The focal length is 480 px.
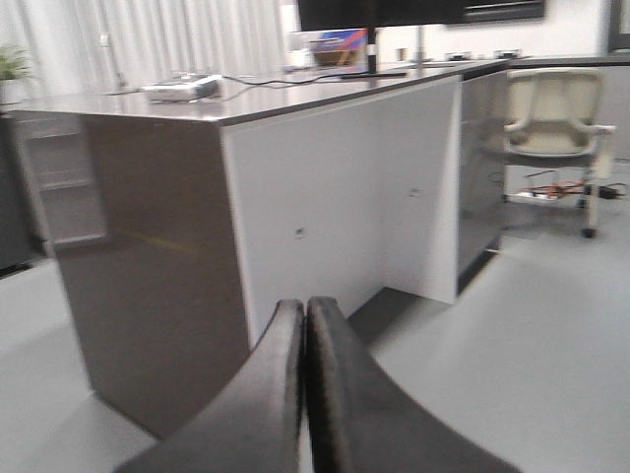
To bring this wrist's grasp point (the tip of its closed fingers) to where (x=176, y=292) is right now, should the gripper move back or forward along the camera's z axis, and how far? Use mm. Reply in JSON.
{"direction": "forward", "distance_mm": 965}

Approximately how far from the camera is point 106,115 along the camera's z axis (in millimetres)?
1031

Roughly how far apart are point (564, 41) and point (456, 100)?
300.3 centimetres

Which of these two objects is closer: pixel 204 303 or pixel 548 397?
pixel 204 303

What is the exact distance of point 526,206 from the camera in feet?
9.695

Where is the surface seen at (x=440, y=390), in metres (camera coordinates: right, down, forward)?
(0.418, 0.535, 1.495)

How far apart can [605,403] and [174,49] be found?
12.012 ft

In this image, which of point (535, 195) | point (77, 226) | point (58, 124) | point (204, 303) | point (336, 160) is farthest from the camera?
point (535, 195)

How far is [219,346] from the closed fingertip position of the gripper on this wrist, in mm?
982

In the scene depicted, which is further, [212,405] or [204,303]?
[204,303]

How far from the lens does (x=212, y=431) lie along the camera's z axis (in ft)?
0.213

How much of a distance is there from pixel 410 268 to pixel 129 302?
1.208 metres

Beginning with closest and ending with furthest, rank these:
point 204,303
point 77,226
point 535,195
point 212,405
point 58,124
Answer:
point 212,405
point 204,303
point 58,124
point 77,226
point 535,195

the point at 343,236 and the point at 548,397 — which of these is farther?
the point at 343,236

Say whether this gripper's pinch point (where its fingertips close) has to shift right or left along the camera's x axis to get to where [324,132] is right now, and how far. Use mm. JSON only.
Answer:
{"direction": "right", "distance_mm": 68}

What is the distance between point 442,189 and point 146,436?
4.264ft

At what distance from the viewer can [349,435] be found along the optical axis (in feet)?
0.213

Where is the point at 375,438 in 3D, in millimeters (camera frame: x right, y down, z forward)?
(9, 29, 64)

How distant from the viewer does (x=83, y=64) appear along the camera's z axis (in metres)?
3.330

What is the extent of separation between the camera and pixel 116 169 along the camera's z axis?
3.522 ft

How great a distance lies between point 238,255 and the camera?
93.5 cm

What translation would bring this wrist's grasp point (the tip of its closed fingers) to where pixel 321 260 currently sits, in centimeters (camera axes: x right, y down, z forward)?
(6.2, 12.9, 158.3)

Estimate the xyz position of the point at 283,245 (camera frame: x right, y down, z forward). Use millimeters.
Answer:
(-61, 95, 1508)

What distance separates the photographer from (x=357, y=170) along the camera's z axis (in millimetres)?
1811

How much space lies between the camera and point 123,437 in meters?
1.387

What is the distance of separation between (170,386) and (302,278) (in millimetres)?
559

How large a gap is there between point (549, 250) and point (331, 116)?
1.423 meters
